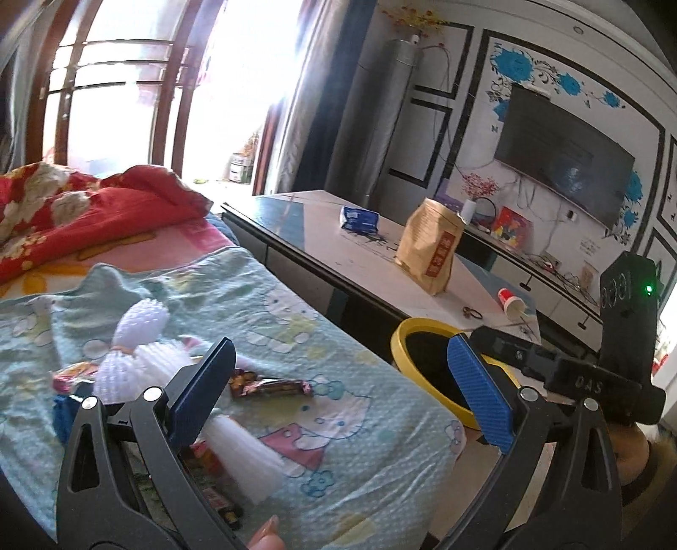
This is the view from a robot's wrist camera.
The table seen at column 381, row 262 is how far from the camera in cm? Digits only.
86.4
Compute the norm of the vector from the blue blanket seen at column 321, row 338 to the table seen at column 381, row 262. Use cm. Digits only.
59.3
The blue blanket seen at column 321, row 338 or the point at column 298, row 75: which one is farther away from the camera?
point at column 298, row 75
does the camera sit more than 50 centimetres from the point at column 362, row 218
Yes.
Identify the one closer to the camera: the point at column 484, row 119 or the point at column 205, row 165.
point at column 484, row 119
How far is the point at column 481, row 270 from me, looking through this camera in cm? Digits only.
108.9
